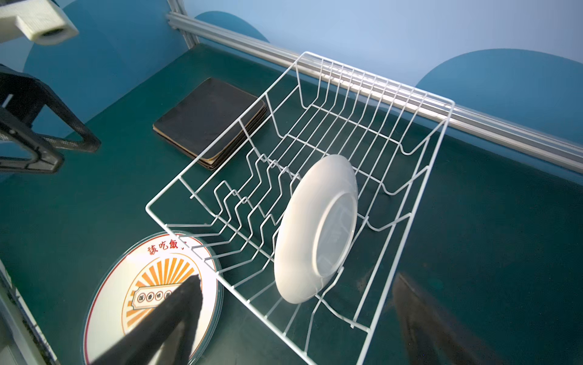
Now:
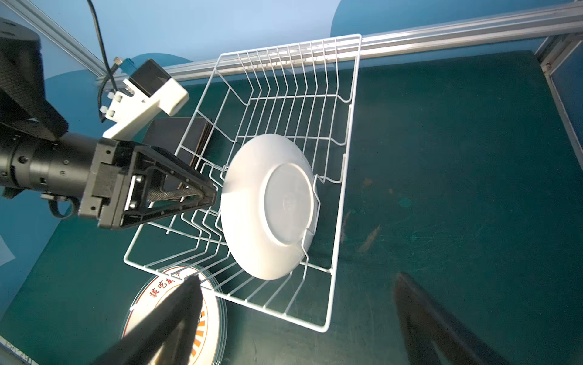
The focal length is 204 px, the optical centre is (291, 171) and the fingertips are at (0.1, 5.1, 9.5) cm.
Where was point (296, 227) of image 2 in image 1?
[329, 260]
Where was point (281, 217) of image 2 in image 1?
[325, 245]
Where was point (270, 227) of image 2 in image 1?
[316, 252]
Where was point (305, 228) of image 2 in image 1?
[339, 265]
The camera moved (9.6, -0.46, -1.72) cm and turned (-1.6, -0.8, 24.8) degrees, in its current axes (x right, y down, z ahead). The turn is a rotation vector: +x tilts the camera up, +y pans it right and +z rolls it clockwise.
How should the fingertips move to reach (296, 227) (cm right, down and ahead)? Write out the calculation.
Same point in image 1: (329, 260)
Lens distortion: small
Without the rotation = (329, 260) rotated by (1.6, 0.8, -24.8) degrees = (364, 229)
Disparity in x = 364 − 296 = 68 px
Pixels from centre = 364 − 291 = 73 px
Depth = (focal length × move right − pixels from centre × move ahead) ÷ disparity = (204 × 9.6 − 73 × (-1.72)) ÷ 68 = (1958.4 − (-125.56)) ÷ 68 = 2083.96 ÷ 68 = 30.6 cm
Right of the camera ≈ 0.7 cm
Down from the camera ≈ 8.0 cm
From the fingertips = (right, down, depth) − fingertips = (0.7, 8.0, 30.6) − (0.1, 5.1, 9.5) = (0.6, 2.9, 21.1) cm
Between the fingers? no
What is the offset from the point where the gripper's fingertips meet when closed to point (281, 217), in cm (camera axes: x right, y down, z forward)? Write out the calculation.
Same point in image 1: (325, 245)
Lens distortion: small
Without the rotation = (325, 245) rotated by (1.6, 0.8, -24.8) degrees = (354, 218)
Disparity in x = 354 − 281 = 73 px
Pixels from centre = 354 − 291 = 63 px
Depth = (focal length × move right − pixels from centre × move ahead) ÷ disparity = (204 × 9.6 − 63 × (-1.72)) ÷ 73 = (1958.4 − (-108.36)) ÷ 73 = 2066.76 ÷ 73 = 28.3 cm
Right of the camera ≈ -1.4 cm
Down from the camera ≈ 6.0 cm
From the fingertips = (right, down, depth) − fingertips = (-1.4, 6.0, 28.3) − (0.1, 5.1, 9.5) = (-1.5, 0.9, 18.8) cm
Between the fingers? no
